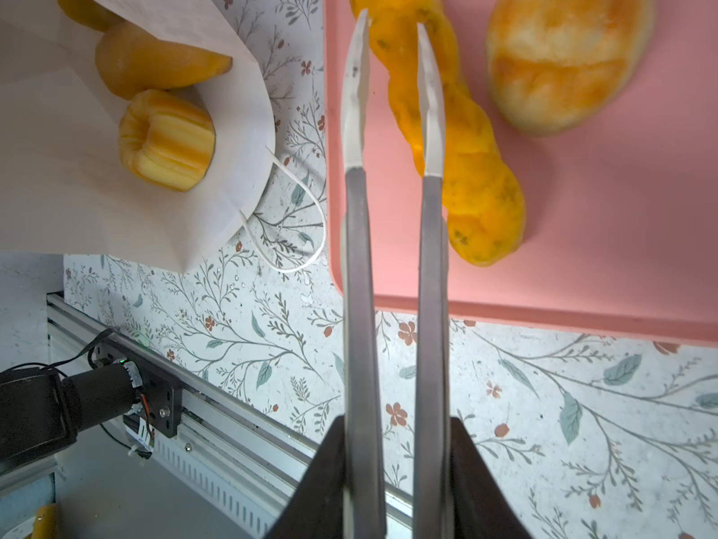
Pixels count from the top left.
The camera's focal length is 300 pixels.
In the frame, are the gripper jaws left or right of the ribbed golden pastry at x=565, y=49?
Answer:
left
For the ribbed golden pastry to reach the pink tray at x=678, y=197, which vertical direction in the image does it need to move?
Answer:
down
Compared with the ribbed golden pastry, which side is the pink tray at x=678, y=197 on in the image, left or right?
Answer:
right
